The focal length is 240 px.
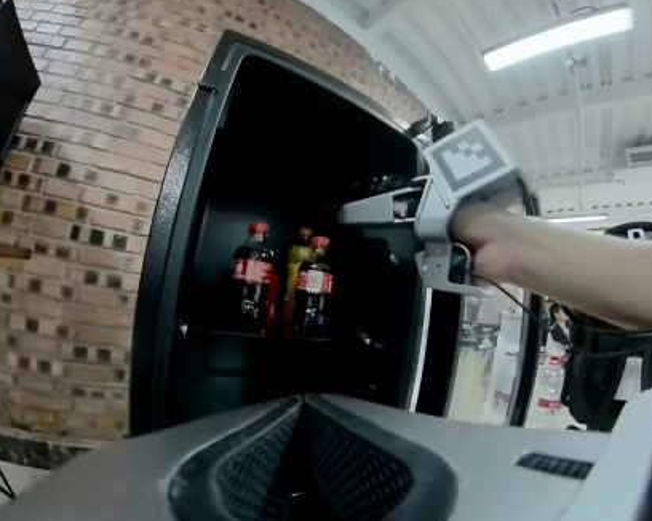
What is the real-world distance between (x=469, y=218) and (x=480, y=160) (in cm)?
5.1

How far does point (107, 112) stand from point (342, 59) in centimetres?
136.6

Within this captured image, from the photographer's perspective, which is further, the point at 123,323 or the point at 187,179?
the point at 123,323

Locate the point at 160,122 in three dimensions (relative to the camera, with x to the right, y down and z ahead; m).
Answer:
(-0.575, -0.508, 0.681)

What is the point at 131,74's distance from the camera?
1.960 ft

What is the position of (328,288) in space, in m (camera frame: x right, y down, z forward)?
(0.004, 0.044, 0.383)

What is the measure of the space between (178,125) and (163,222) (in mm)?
799

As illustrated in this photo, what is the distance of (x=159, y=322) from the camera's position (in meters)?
0.184

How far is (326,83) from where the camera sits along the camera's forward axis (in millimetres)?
311

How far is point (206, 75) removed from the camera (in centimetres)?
22.0

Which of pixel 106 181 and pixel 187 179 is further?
pixel 106 181

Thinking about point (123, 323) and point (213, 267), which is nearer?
point (213, 267)

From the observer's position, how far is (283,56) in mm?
277

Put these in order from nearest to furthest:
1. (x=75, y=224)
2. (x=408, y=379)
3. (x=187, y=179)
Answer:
(x=187, y=179) < (x=408, y=379) < (x=75, y=224)

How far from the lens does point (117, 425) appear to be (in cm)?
51.9

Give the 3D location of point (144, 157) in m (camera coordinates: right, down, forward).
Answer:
(-0.603, -0.362, 0.651)

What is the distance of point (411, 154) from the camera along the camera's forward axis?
419mm

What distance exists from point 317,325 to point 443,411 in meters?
0.237

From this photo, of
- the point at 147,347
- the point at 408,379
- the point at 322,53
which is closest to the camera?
the point at 147,347

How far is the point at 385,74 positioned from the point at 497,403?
2523 mm

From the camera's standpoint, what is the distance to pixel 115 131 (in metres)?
0.583

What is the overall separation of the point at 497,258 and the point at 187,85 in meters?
1.109

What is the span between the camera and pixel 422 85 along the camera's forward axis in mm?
1975
